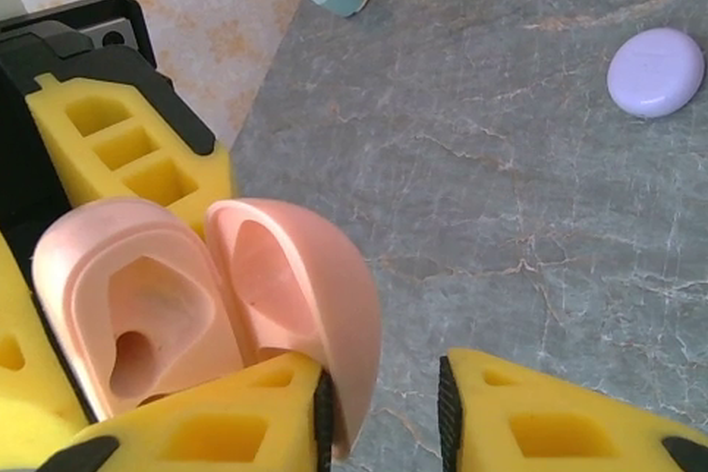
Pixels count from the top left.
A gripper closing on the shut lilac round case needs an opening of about 4.8 cm.
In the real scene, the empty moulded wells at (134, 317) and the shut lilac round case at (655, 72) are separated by 28.8 cm, point to point.
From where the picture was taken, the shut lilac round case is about 29.9 cm away.
